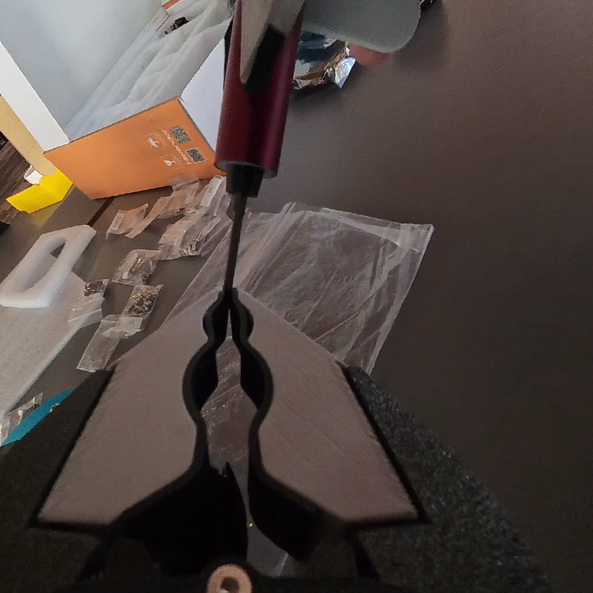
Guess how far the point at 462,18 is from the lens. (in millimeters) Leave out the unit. 382
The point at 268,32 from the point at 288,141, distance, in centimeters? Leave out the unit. 29.9
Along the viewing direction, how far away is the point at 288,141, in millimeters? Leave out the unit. 396
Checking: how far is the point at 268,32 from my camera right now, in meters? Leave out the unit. 0.107
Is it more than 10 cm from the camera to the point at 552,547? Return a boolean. True
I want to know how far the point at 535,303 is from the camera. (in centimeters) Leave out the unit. 20.7
